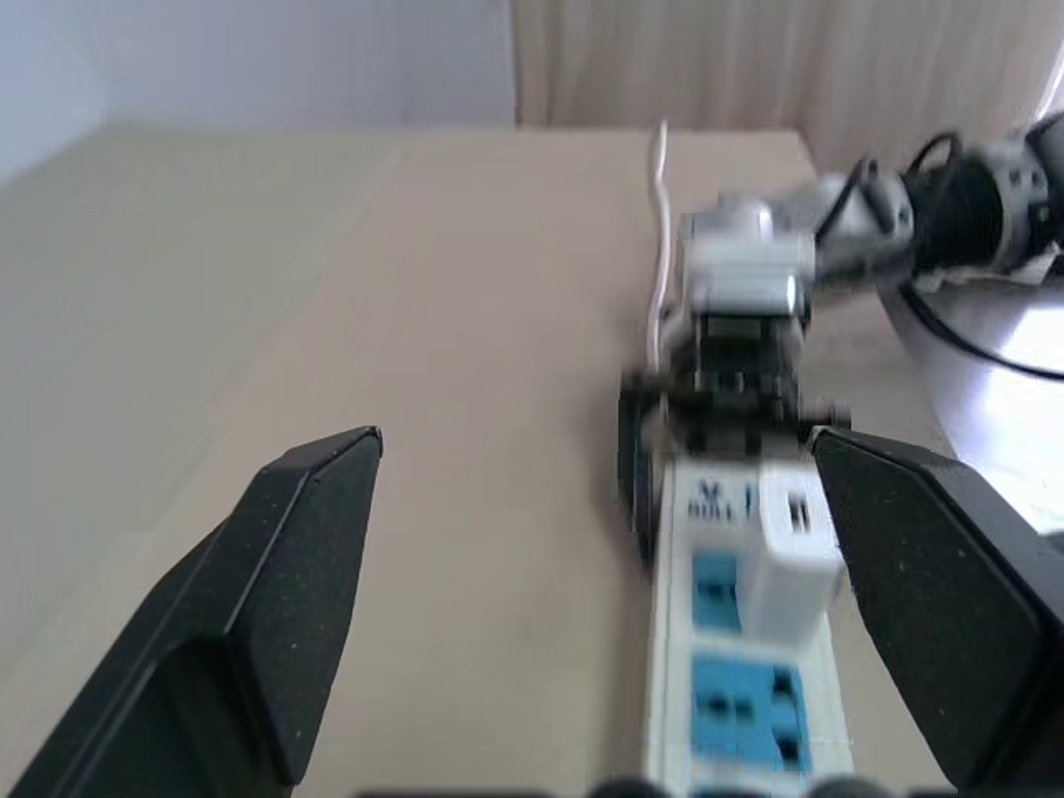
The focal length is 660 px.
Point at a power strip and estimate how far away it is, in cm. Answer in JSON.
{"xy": [743, 714], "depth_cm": 20.3}
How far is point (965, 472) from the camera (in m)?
0.076
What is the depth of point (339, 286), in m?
0.461
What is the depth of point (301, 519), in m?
0.072
